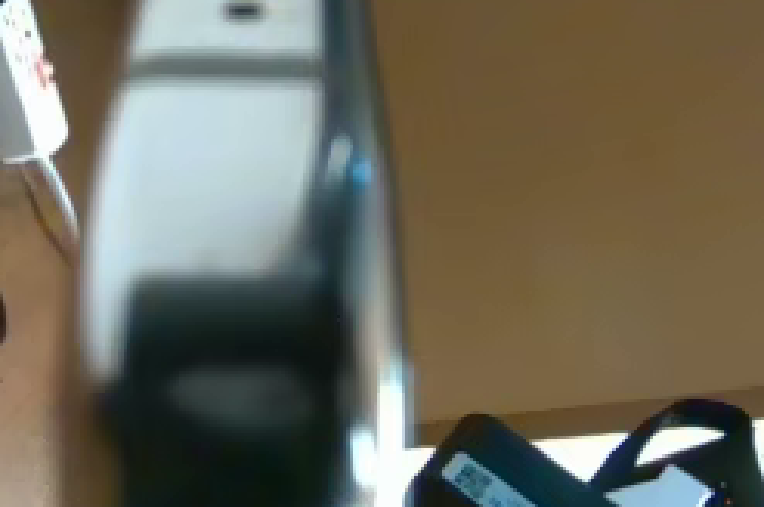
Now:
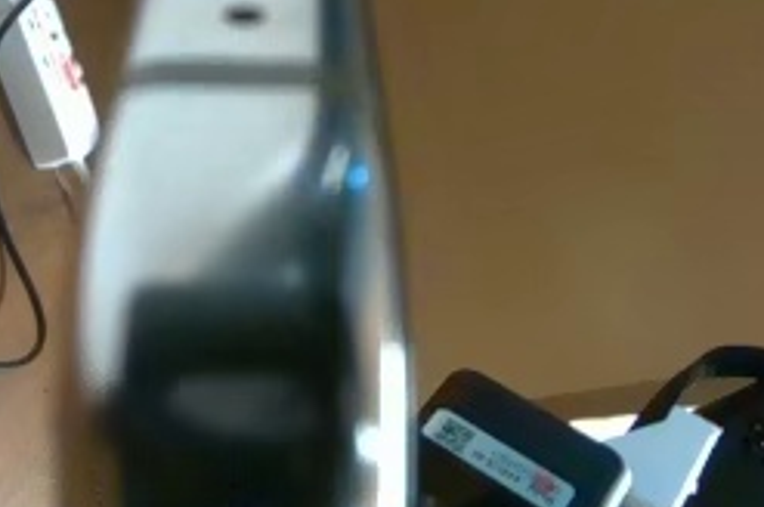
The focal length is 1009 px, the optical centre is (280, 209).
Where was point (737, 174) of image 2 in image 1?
[678, 210]
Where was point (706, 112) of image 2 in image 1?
[652, 149]
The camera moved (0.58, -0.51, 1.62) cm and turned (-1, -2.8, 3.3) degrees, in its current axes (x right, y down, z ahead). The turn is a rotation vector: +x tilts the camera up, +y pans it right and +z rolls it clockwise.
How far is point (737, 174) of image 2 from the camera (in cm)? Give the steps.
Match in image 1: (678, 210)
Lens distortion: small
With the camera's turn undone = (678, 210) rotated by (1, 2.8, -3.3) degrees = (735, 167)
Shift in y = 167 − 174 = -7 px, too small to triangulate
Depth by eye ≈ 78.2 cm
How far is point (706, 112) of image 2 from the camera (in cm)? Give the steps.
Match in image 1: (652, 149)
Lens distortion: small
With the camera's turn undone = (652, 149) rotated by (1, 2.8, -3.3) degrees = (705, 107)
Shift in y = 107 − 112 = -5 px, too small to triangulate
Depth by eye ≈ 78.0 cm
